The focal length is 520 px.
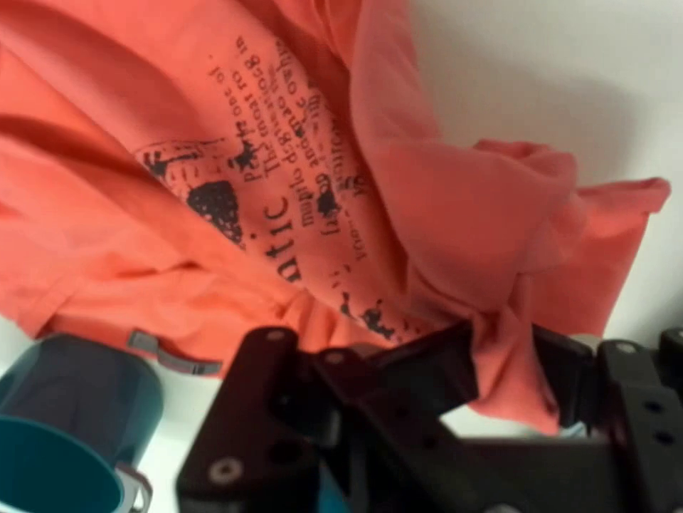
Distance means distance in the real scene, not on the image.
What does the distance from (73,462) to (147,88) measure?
1.028 ft

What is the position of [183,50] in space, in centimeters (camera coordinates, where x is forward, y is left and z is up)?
(22.0, 6.5, 8.5)

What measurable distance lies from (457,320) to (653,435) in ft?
0.215

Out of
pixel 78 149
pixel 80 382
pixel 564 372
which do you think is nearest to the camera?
pixel 564 372

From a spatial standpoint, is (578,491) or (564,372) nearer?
(578,491)

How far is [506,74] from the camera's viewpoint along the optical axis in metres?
0.242

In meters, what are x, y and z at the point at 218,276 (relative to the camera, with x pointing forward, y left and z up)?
(0.325, 0.075, -0.012)

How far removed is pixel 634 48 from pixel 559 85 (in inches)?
1.33

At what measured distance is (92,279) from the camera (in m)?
0.336

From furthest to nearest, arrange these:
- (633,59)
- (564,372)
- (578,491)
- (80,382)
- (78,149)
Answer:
(80,382)
(78,149)
(633,59)
(564,372)
(578,491)

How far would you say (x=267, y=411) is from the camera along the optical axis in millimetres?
100

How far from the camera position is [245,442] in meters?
0.094

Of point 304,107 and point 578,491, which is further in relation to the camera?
point 304,107

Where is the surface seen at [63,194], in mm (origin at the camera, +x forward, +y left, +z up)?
(286, 147, 33)

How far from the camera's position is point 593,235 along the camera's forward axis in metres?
0.174

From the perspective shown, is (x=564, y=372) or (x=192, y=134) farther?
(x=192, y=134)

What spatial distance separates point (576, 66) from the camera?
236mm

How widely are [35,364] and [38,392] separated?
2.9 cm

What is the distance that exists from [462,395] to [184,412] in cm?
37.0

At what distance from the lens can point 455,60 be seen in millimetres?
240

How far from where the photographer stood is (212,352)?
366 mm

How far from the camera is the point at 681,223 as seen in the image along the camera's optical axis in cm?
27.0

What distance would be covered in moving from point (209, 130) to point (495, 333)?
0.469 feet
